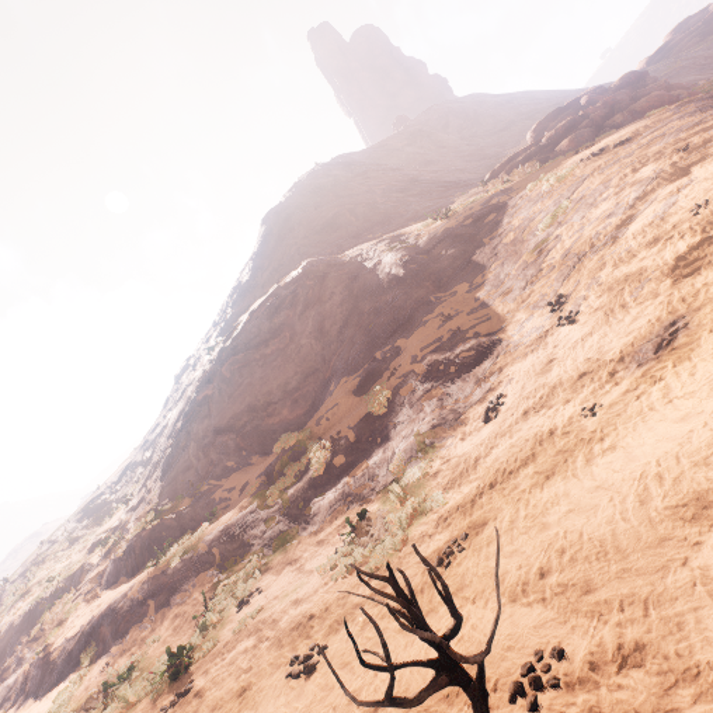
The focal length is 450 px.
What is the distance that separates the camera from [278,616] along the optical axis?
32.0 ft

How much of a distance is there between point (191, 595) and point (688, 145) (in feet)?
63.3

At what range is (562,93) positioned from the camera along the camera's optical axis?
71.1 m

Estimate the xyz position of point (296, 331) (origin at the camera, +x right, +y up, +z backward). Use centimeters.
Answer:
(-319, 135, -2382)

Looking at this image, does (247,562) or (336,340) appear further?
(336,340)

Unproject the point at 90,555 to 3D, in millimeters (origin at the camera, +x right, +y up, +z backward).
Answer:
(-15747, -11684, -26938)

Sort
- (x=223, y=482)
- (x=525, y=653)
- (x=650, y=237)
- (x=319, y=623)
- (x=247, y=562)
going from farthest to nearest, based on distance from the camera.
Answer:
(x=223, y=482) > (x=247, y=562) > (x=650, y=237) > (x=319, y=623) > (x=525, y=653)

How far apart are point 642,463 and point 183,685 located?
398 inches

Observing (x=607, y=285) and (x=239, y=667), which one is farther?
(x=607, y=285)

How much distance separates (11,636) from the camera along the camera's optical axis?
2443 centimetres

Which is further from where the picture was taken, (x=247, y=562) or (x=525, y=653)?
(x=247, y=562)

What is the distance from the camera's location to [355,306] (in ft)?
71.2

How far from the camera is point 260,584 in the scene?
12359 millimetres

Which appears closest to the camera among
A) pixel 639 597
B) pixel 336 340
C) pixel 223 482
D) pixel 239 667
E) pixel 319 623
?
pixel 639 597

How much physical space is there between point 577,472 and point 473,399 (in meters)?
5.22

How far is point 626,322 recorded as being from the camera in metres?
8.61

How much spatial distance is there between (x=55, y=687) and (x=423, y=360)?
17.7 m

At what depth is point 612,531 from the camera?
201 inches

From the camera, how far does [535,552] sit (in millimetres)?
5757

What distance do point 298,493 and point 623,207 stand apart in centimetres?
1249

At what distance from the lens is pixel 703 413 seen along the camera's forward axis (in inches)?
220

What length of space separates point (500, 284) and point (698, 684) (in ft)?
41.4

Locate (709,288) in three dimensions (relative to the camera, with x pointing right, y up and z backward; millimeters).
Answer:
(5792, 1133, -7376)
